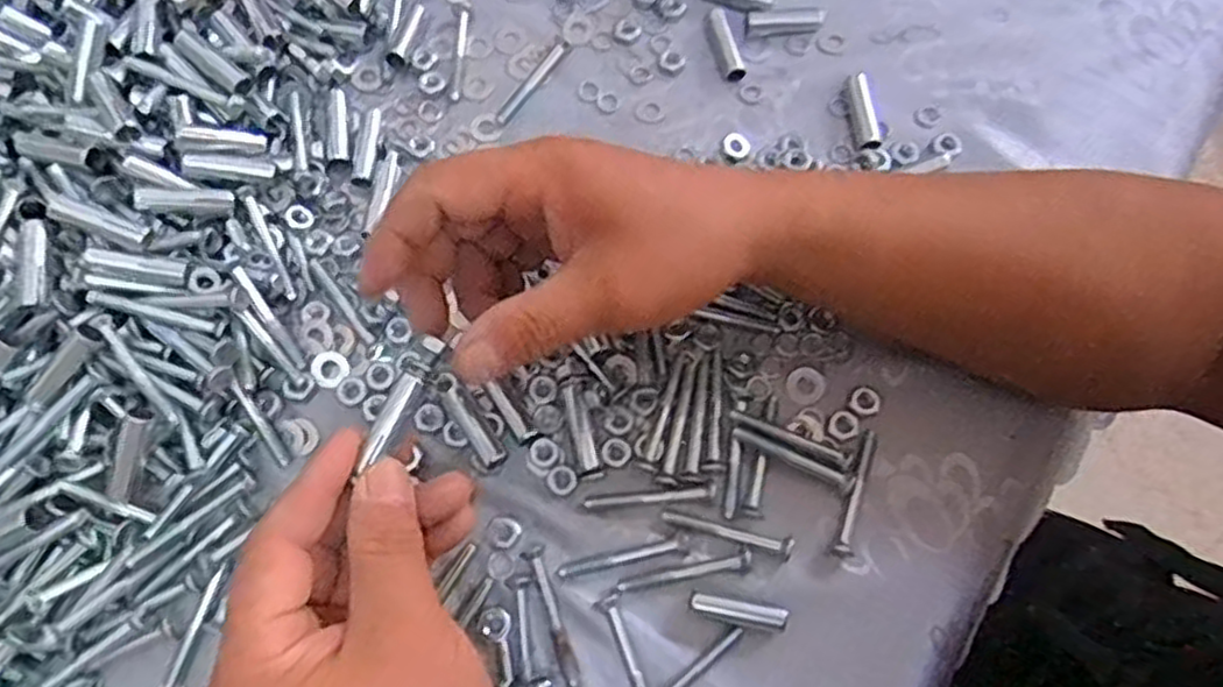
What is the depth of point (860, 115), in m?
0.405
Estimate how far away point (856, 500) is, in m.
0.346
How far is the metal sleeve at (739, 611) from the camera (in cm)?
33.5
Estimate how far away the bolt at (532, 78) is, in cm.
42.0
